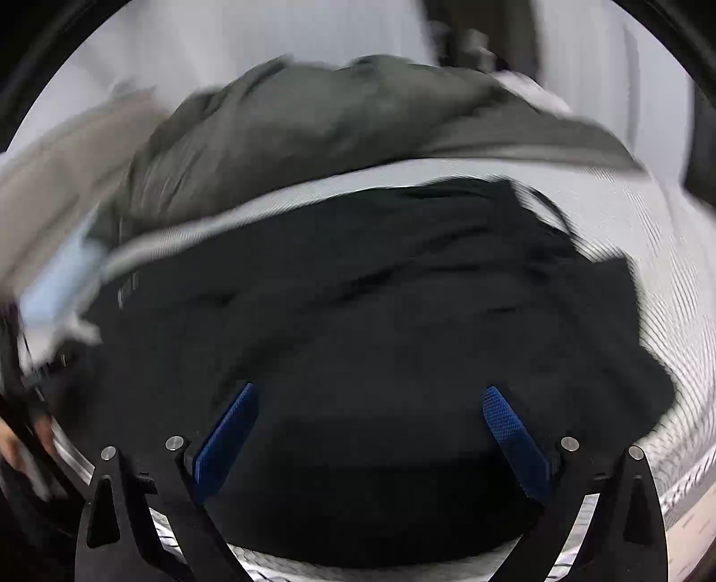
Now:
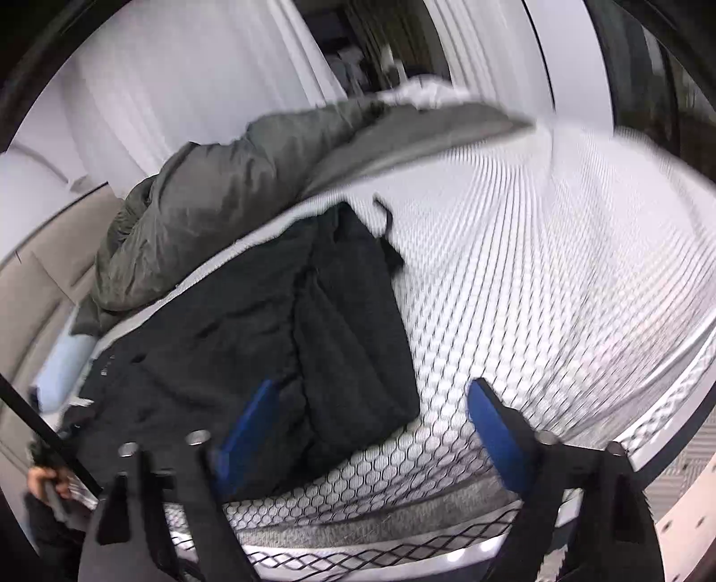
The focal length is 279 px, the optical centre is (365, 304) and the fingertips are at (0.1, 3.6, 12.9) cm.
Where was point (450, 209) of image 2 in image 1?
[625, 233]
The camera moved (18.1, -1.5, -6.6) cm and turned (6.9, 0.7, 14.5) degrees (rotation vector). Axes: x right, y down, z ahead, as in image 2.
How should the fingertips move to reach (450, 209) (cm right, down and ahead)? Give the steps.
Same point in image 1: (625, 233)
Lens distortion: too large to triangulate
Estimated depth ≈ 32.0 cm
Right of the camera ≈ 10.5 cm
Down from the camera ≈ -11.7 cm
Offset = (right, down, depth) − fingertips = (10.5, -11.7, 32.0) − (0.1, 3.6, 12.9) = (10.4, -15.3, 19.1) cm
Is that point where the fingertips would close? no
